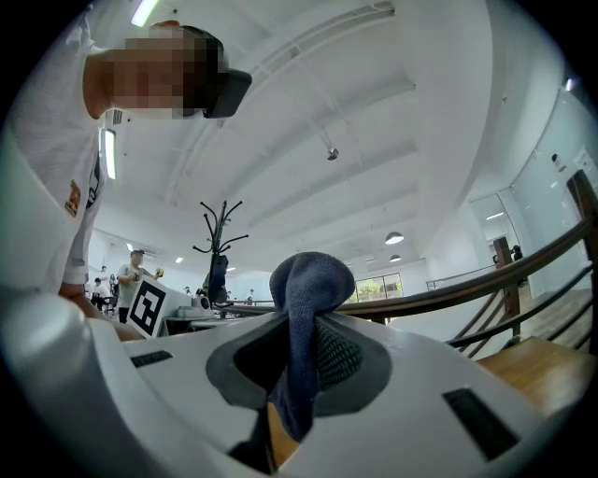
- Please tell me the depth of the dark blue cloth as seen from the camera.
- around 0.10 metres
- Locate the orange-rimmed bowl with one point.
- I'd need a view that shows the orange-rimmed bowl, and this one doesn't.
